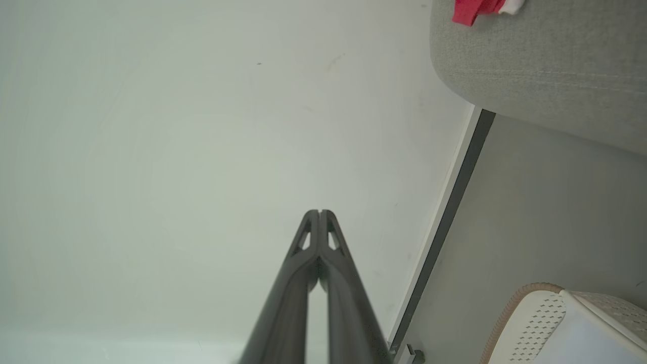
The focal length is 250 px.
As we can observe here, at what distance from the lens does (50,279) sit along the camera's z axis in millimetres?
779

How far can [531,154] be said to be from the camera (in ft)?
1.70

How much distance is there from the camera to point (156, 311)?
2.894 feet

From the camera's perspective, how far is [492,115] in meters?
0.61

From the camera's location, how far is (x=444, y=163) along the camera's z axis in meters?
0.68

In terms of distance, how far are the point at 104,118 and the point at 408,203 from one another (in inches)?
31.83

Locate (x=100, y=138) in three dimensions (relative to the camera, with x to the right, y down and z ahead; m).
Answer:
(-0.539, -0.156, 0.579)

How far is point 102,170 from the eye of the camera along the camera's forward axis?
0.62 meters

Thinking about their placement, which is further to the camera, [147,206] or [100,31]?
[147,206]

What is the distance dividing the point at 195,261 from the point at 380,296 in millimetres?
659

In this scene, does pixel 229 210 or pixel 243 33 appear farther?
pixel 229 210

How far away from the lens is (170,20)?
0.48 meters

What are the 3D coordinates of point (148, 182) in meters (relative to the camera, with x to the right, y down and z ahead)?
(-0.459, -0.053, 0.644)

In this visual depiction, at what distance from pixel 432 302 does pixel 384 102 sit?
27.04 inches

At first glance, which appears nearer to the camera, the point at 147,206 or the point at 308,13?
the point at 308,13

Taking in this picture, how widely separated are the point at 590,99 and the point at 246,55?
558 millimetres

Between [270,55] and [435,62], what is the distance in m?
0.35

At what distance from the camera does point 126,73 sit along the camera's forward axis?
0.52 meters

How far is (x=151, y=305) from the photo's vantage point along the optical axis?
86.3cm

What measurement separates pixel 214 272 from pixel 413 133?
740mm

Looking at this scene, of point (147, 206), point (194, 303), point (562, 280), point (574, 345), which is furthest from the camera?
point (194, 303)

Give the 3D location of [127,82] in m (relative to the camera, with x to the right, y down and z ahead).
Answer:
(-0.431, -0.265, 0.527)

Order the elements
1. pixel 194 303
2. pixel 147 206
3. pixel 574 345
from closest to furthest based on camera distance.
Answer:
pixel 574 345 → pixel 147 206 → pixel 194 303
